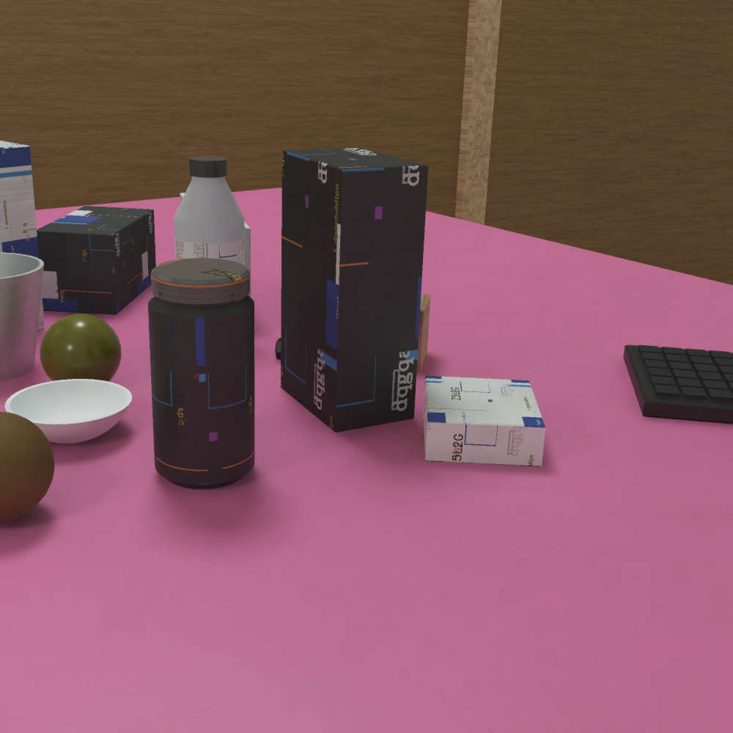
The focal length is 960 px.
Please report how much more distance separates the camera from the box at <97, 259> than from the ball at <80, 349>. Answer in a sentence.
The box at <97, 259> sits deeper in the scene than the ball at <80, 349>, by 0.197 m.
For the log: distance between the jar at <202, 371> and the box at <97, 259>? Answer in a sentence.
The estimated distance from the box at <97, 259> to the jar at <202, 371> is 0.380 m.
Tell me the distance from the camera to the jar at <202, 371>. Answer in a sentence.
From the lens, the jar at <202, 371> is about 0.533 m away.
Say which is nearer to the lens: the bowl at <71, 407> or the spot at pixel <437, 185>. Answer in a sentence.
Of the bowl at <71, 407> and the spot at pixel <437, 185>, nearest the camera position is the bowl at <71, 407>.
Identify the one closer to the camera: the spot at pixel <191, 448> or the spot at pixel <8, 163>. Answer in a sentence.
Between the spot at pixel <191, 448> and the spot at pixel <8, 163>, the one that comes first in depth is the spot at pixel <191, 448>.
